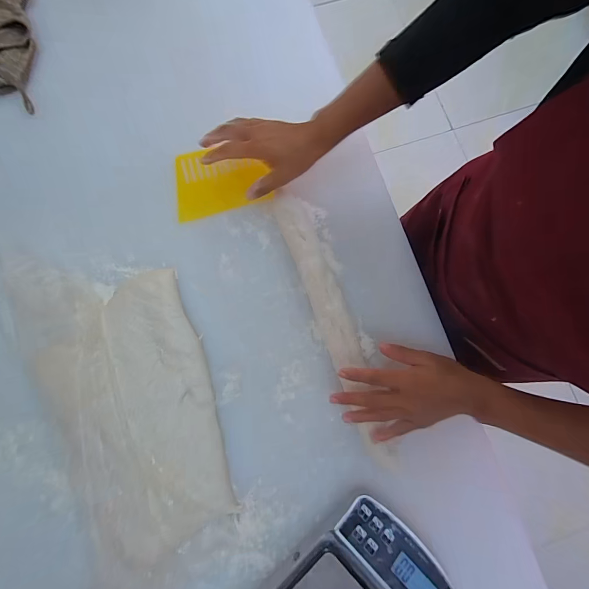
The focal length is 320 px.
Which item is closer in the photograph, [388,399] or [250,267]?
[388,399]

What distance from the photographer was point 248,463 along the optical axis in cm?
41.4

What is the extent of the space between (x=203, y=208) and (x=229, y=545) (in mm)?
447

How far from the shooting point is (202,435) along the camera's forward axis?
40.1cm

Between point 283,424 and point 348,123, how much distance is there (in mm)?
381

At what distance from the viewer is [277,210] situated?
0.464 meters

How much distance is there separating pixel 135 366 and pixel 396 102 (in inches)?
17.44

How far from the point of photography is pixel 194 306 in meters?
0.435

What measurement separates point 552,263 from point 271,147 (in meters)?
0.305

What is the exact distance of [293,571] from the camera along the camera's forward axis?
1.211ft

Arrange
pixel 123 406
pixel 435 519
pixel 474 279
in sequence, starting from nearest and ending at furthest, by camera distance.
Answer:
pixel 474 279 < pixel 123 406 < pixel 435 519

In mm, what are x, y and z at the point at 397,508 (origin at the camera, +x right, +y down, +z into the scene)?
(317, 658, 987)

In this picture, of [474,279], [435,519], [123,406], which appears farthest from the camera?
[435,519]

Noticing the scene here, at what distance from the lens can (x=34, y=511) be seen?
0.402 metres

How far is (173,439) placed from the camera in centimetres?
39.1

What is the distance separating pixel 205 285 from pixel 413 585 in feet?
1.427

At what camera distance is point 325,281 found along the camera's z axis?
16.51 inches

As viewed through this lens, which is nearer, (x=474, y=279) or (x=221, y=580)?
(x=474, y=279)

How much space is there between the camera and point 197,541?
385 mm

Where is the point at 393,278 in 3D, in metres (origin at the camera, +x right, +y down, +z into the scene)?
(0.136, -0.022, 0.439)

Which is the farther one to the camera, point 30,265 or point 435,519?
point 435,519

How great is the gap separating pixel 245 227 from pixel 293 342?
17.7 centimetres

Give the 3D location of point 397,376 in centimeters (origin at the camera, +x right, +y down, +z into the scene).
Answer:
(11.8, 9.3, 36.6)
